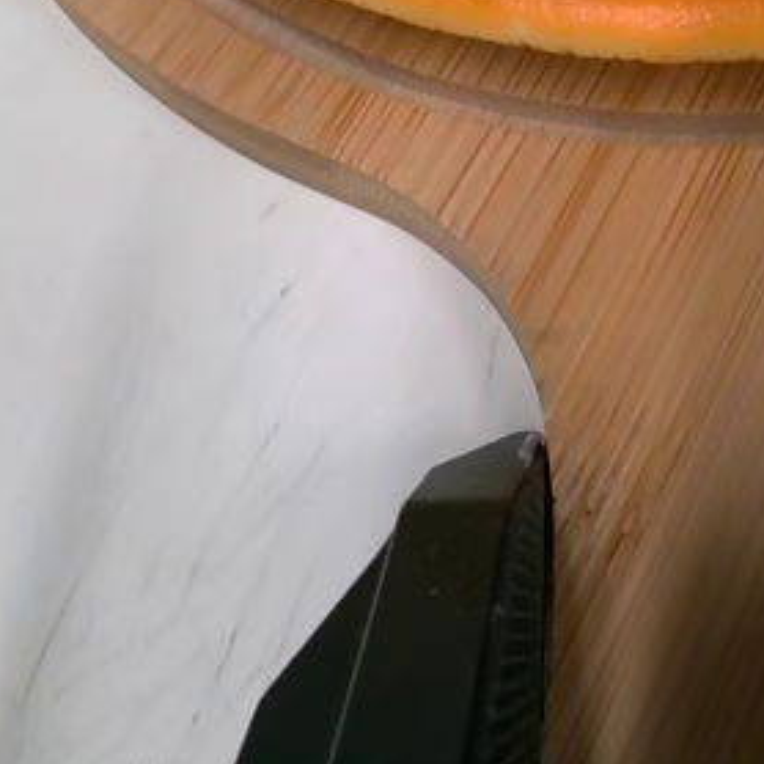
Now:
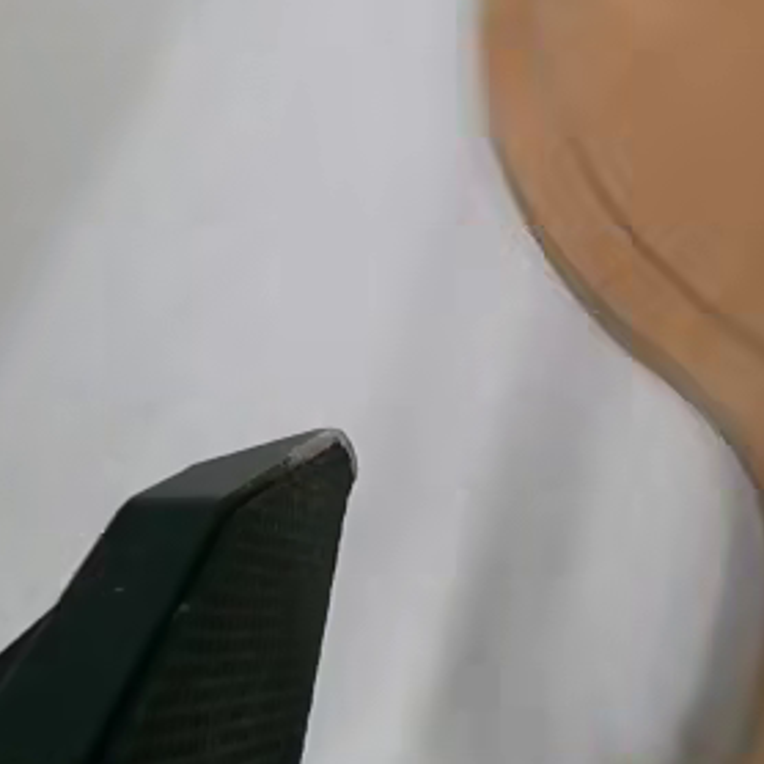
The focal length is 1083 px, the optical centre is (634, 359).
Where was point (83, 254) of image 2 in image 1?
[3, 94]
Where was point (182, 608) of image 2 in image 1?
on the gripper
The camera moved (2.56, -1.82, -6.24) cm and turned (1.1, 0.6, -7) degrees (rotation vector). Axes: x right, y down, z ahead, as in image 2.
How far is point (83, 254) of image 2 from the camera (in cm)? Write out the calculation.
Same point in image 1: (3, 94)
Lens distortion: small
Without the rotation = (3, 94) rotated by (-1.1, -0.6, 7) degrees = (27, 39)
Disparity in y = 39 - 254 = -215 px
Pixels from centre = 39 - 359 = -320 px
Depth = (focal length × move down - pixels from centre × move ahead) / disparity = (1083 × (-1.82) - (-320) × (-6.24)) / (-215) = (-1971.06 - 1996.8) / (-215) = -3967.86 / (-215) = 18.5 cm
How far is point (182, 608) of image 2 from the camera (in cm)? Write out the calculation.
Same point in image 1: it moves with the camera, so can't triangulate
Depth ≈ 6.6 cm
